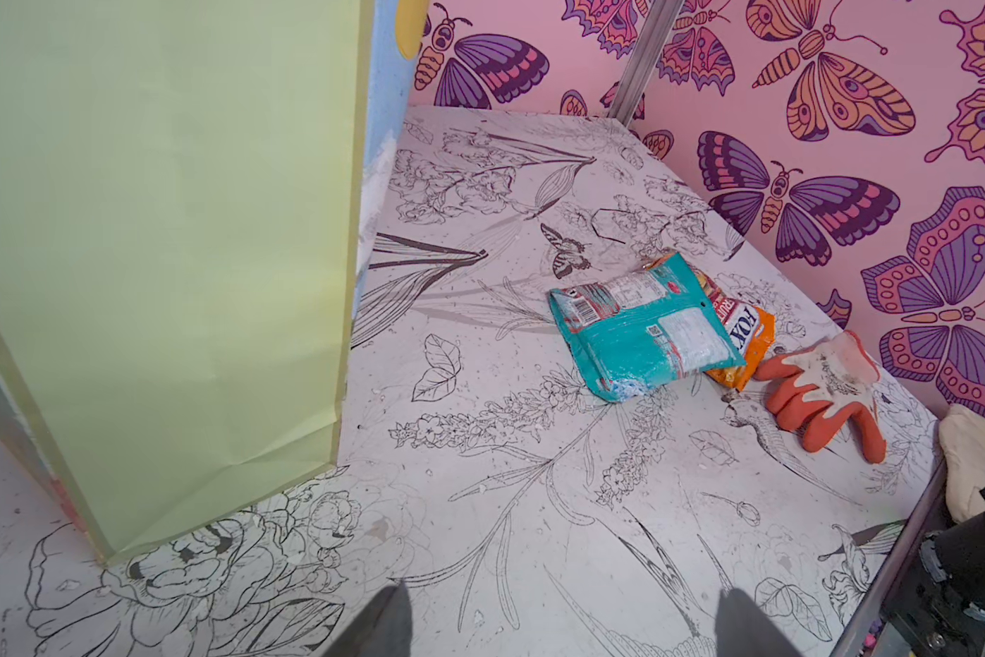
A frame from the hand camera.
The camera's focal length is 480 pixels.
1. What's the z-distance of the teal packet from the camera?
About 45.1 cm
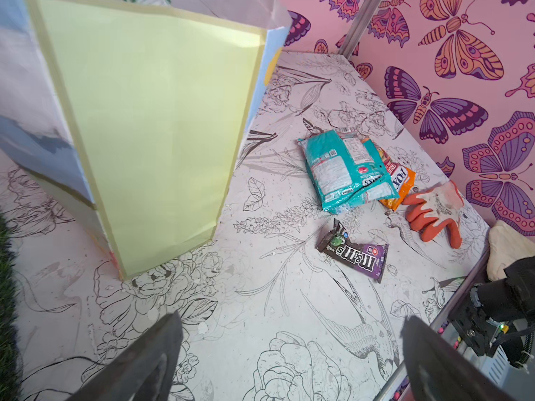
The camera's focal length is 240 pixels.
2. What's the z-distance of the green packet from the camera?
About 44.2 cm
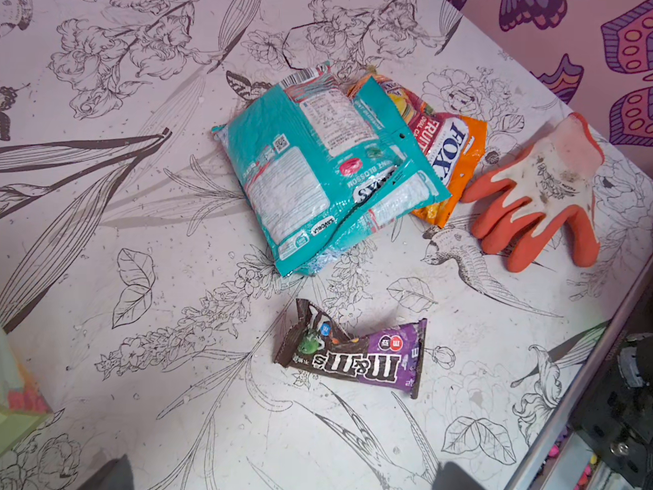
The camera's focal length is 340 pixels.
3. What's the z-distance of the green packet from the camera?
About 27.6 cm
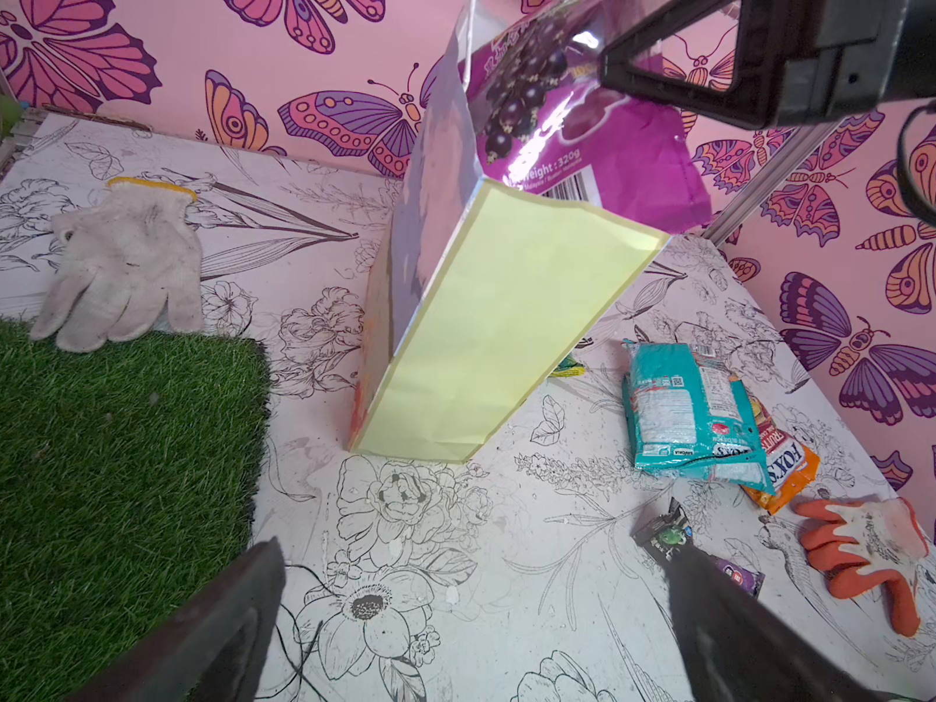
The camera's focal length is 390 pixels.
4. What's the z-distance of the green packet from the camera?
About 44.8 cm
